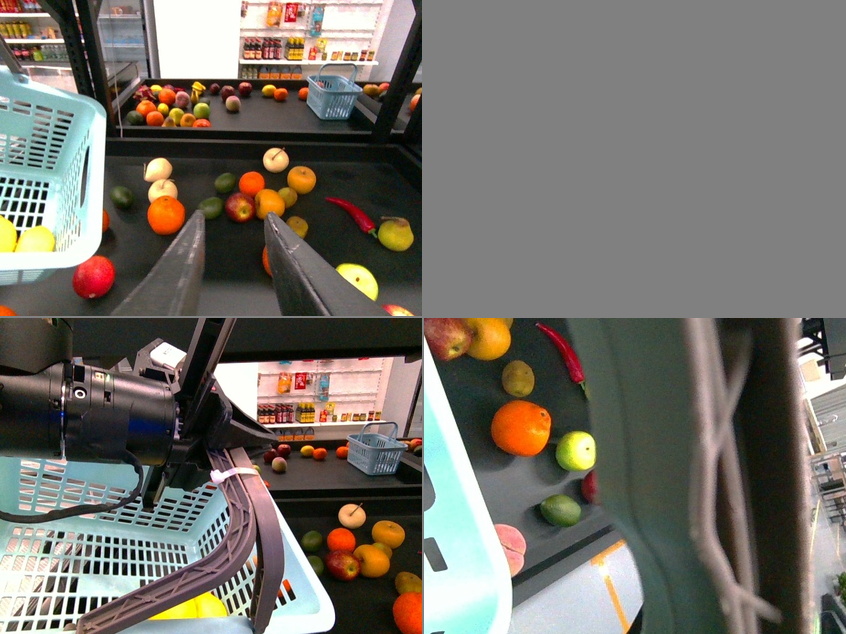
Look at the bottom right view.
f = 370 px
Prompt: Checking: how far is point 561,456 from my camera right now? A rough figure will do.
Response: 71 cm

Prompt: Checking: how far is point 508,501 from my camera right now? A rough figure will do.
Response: 61 cm

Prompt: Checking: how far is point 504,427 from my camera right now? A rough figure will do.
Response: 58 cm

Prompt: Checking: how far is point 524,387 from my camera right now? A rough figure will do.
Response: 66 cm

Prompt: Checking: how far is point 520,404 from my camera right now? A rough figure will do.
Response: 60 cm

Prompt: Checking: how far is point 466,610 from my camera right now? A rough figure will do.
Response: 23 cm

